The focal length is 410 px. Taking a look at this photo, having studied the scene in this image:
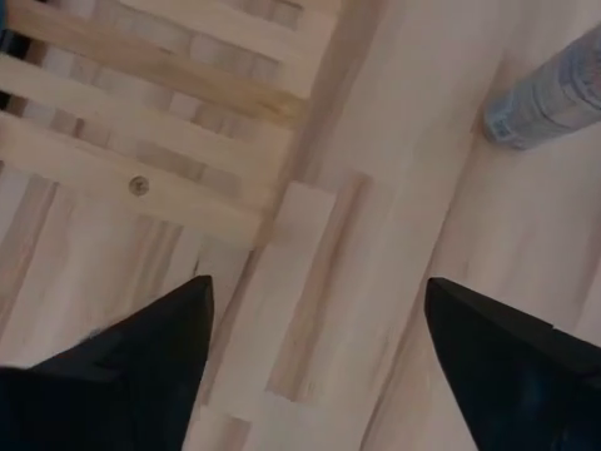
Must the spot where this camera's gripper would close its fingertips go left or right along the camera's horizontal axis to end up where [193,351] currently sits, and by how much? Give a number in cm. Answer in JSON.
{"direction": "left", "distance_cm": 3.1}

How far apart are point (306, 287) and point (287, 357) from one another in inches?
2.40

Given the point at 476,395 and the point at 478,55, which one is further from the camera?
the point at 478,55

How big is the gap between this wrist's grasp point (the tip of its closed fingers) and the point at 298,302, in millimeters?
237

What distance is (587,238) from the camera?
1.151ft

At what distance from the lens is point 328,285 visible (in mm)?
343

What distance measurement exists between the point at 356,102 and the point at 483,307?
0.29m

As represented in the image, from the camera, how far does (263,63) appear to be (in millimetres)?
181

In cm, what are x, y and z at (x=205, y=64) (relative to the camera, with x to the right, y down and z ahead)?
(-4.1, -7.0, 17.7)

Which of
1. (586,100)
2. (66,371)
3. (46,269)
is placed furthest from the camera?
(46,269)

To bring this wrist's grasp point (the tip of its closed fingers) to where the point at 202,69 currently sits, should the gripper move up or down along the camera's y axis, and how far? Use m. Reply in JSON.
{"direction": "up", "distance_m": 0.088}

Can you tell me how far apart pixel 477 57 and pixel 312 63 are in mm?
240

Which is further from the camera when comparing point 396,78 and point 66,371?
point 396,78

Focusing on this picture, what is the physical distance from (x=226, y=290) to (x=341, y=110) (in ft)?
0.59

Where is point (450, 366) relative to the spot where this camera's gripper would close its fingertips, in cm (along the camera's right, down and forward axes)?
(2.8, 1.4, -1.1)

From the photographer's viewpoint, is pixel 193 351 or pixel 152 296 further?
pixel 152 296

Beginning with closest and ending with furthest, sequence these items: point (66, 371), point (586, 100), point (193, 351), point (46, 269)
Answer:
point (66, 371), point (193, 351), point (586, 100), point (46, 269)

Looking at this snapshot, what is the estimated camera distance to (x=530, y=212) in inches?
13.77

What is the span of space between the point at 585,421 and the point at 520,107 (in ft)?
0.94

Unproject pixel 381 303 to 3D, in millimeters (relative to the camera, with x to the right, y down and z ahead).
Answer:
(68, 66, 344)

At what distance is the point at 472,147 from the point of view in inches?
13.77

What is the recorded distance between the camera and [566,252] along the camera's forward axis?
0.35m

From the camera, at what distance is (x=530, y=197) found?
0.35 metres

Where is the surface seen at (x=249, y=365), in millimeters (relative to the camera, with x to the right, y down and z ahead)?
(-43, 118, 339)

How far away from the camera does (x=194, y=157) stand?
17.6 cm

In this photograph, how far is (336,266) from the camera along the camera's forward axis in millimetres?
344

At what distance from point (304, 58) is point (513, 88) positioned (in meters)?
0.21
